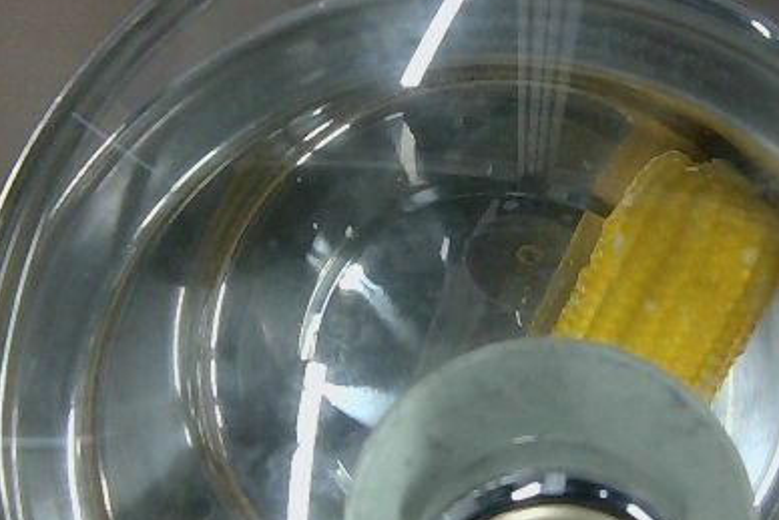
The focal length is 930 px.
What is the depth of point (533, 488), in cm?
13.8
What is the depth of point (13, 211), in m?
0.187
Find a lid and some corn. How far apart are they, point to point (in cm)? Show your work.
Lid: pixel (262, 245), depth: about 26.4 cm
Corn: pixel (677, 286), depth: about 24.3 cm
Difference across the image: about 11.4 cm
Depth difference = 26.4 - 24.3 = 2.1 cm
Distance = sqrt(difference across the image^2 + depth difference^2) = sqrt(11.4^2 + 2.1^2) = 11.6 cm
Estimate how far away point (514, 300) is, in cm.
29.3
